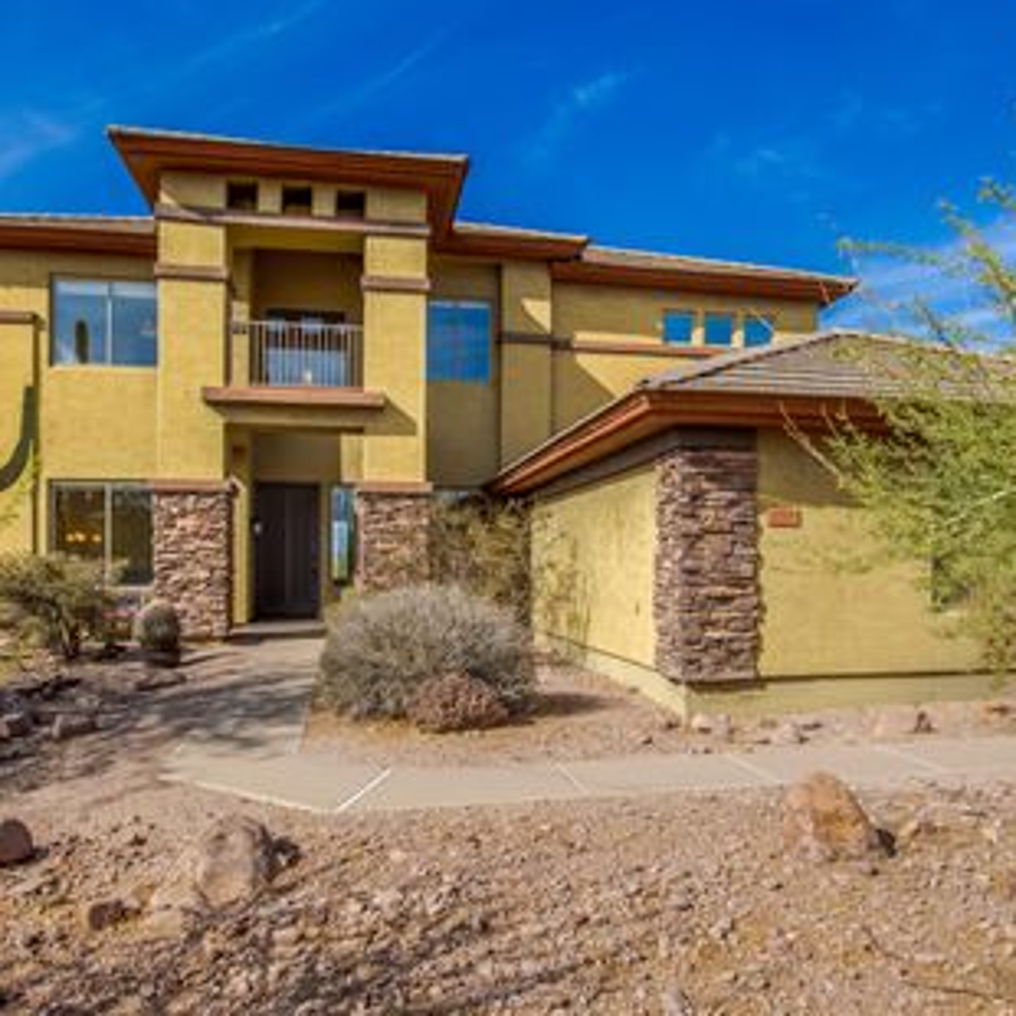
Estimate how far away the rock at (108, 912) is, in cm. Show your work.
Edges: (84, 923), (135, 907)
Real span: about 25.8 cm
Span in pixels = sqrt((135 - 84)^2 + (923 - 907)^2) = 53 px
Focal length: about 930 px
Distance from the camera = focal length * real span / span in pixels = 930 * 25.8 / 53 = 452.7 cm
